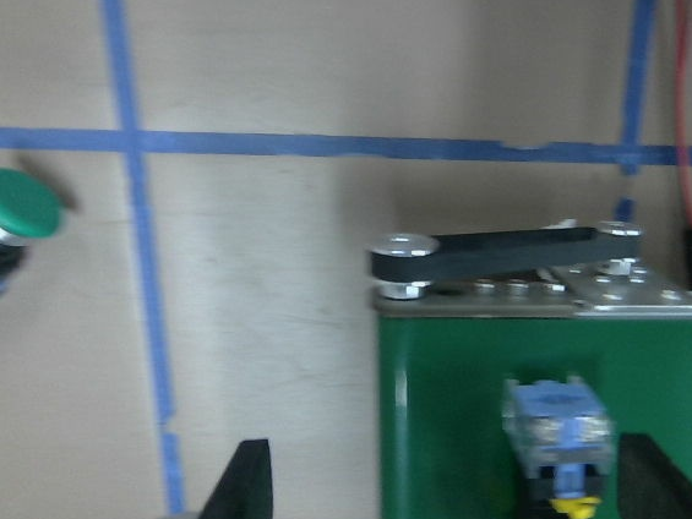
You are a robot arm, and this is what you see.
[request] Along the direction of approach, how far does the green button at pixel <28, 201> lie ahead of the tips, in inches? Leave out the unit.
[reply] 4.8
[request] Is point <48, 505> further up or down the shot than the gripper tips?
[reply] down
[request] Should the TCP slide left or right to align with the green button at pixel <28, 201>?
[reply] left
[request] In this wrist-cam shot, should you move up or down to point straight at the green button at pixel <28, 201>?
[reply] up
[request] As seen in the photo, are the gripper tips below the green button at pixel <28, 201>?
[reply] yes
